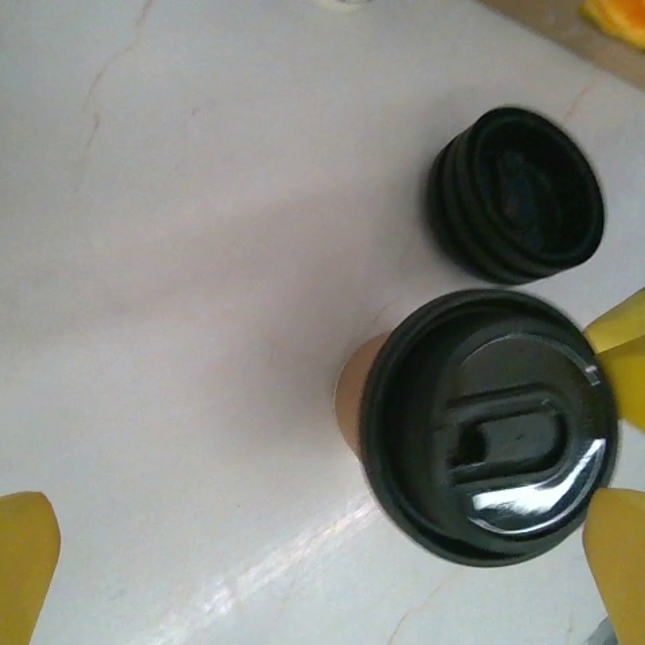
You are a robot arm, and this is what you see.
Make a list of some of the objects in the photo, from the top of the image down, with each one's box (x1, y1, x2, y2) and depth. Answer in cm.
- black plastic lid: [427, 106, 605, 284]; 27.8 cm
- black plastic lid: [360, 290, 618, 566]; 15.1 cm

